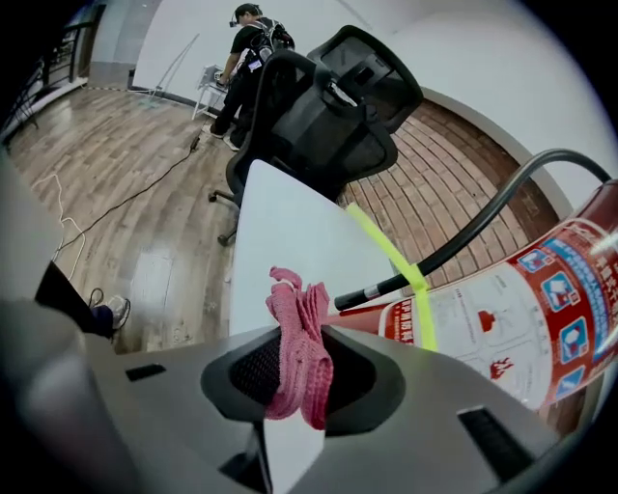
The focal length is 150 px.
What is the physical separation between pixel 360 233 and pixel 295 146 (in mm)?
388

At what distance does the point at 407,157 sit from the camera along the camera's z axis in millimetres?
580

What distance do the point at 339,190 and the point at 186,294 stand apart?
1045 millimetres

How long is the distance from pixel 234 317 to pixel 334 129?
20.93 inches

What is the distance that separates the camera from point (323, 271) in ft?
0.891

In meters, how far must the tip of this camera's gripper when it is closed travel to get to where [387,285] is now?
0.096

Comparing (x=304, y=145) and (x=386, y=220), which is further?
(x=386, y=220)

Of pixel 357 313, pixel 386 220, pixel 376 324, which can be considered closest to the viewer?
pixel 376 324

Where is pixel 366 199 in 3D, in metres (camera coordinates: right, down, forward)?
(0.339, -0.304, 0.743)

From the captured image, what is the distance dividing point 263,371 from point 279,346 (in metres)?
0.020

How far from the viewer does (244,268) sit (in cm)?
18.1

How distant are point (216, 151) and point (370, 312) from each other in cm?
177.2

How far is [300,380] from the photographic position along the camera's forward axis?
0.073 metres

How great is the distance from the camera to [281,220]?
25.6 cm

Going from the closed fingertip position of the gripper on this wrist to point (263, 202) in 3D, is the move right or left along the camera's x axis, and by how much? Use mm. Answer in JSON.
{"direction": "left", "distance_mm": 67}

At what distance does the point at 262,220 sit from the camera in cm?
22.9

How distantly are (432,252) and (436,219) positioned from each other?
137 mm

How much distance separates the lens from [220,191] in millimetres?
919

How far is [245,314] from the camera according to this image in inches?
6.26

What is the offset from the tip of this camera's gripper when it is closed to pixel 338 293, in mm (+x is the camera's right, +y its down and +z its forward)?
(71, 24, 166)

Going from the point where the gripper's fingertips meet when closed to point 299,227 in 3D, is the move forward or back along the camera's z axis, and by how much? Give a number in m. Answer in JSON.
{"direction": "forward", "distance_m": 0.173}

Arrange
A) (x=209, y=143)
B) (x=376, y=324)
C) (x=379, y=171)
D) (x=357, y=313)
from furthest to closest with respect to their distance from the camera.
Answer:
1. (x=209, y=143)
2. (x=379, y=171)
3. (x=357, y=313)
4. (x=376, y=324)

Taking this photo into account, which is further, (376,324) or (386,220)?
(386,220)

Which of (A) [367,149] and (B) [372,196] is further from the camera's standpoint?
(B) [372,196]

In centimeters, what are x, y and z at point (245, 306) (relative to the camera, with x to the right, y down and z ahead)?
(-7.1, 6.3, 16.3)

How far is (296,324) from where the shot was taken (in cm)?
9.6

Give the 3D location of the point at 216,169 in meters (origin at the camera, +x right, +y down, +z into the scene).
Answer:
(-0.790, -0.762, 1.083)
